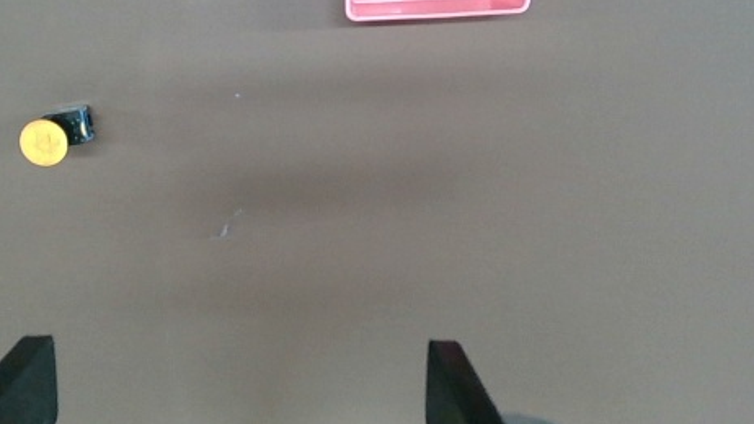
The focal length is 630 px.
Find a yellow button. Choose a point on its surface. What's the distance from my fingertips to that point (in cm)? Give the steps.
Where the fingertips would meet: at (248, 356), depth ≈ 16.4 cm
Yellow button: at (44, 141), depth ≈ 51.3 cm
Forward = object depth - fingertip depth = 51.3 - 16.4 = 34.9 cm
Right of the fingertips ≈ -18.9 cm
Down from the fingertips ≈ -4.8 cm
Distance = sqrt(forward^2 + right^2 + down^2) = sqrt(34.9^2 + (-18.9)^2 + (-4.8)^2) = 40.0 cm
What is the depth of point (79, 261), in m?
0.624
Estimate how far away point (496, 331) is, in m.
0.640
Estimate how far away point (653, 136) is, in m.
0.592
